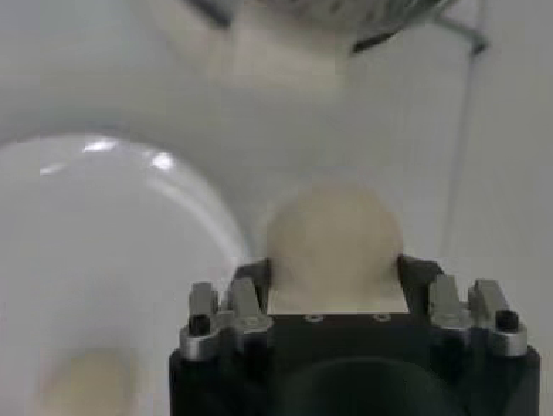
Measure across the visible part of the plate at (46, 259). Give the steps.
Physical span ≈ 20.8 cm
Opposite edges: (55, 138), (55, 368)
Apparent span = 368 - 138 = 230 px
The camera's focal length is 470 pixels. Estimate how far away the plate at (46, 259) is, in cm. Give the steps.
Depth = focal length * physical span / apparent span = 470 * 20.8 / 230 = 42.5 cm
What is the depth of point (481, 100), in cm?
61.4
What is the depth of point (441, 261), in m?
0.590
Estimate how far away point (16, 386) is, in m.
0.409
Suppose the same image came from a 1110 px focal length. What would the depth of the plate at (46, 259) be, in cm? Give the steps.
Depth = focal length * physical span / apparent span = 1110 * 20.8 / 230 = 100.4 cm
